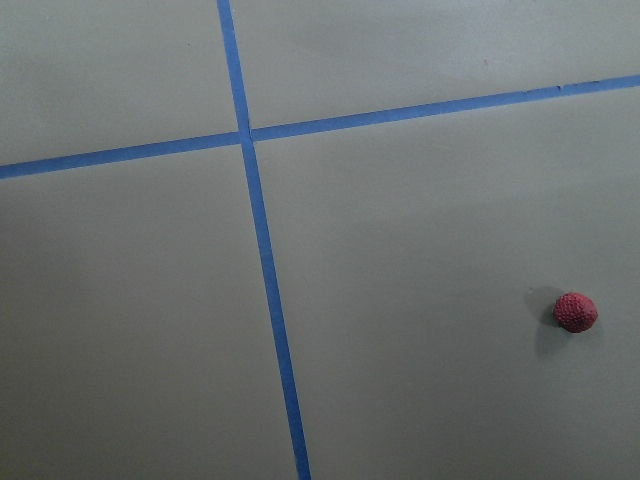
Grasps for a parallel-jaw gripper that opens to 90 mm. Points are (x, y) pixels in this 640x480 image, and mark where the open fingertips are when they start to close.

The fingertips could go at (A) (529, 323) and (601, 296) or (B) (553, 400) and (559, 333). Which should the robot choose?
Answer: A

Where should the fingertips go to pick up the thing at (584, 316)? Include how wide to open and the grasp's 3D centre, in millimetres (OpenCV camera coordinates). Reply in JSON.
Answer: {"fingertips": [[563, 345], [570, 279]], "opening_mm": 53, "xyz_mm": [196, 55, 370]}

